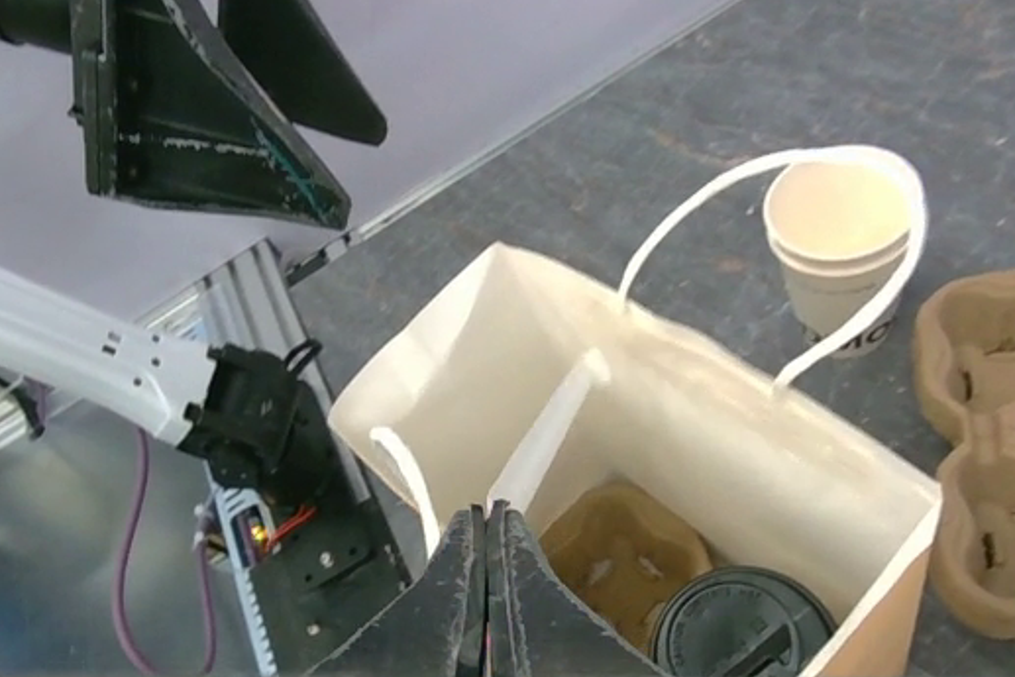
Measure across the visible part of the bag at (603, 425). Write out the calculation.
Physical span: about 19.8 cm
Endpoints: (343, 439), (835, 414)
Span in pixels = sqrt((835 - 343)^2 + (439 - 414)^2) = 493 px
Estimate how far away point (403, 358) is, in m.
0.383
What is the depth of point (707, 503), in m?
0.456
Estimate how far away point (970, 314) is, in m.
0.513
